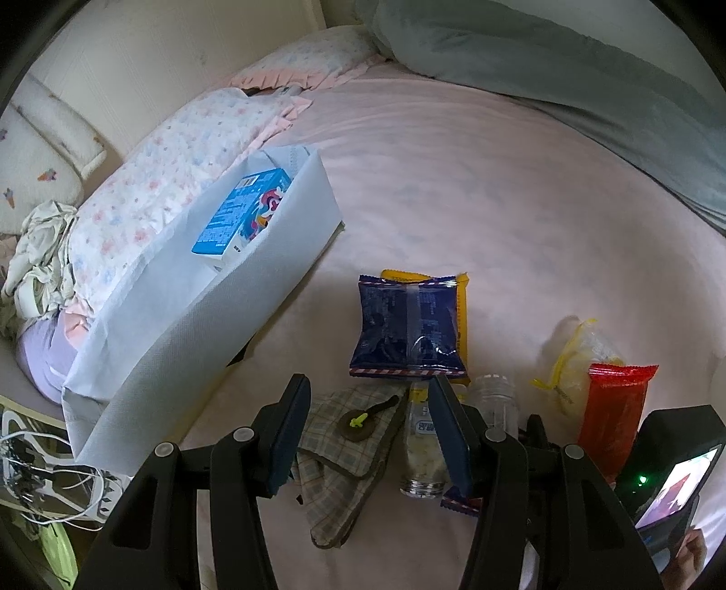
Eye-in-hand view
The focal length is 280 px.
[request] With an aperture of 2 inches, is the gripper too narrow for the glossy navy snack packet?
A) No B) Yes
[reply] B
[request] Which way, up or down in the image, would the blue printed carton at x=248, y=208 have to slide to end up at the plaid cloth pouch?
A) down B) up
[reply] A
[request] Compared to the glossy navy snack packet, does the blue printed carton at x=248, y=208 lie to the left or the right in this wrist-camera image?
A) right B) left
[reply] B
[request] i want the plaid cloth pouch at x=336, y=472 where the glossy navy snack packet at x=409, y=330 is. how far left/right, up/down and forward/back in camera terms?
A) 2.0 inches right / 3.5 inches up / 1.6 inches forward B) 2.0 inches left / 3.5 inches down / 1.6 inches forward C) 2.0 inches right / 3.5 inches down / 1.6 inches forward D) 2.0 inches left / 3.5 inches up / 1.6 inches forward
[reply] A
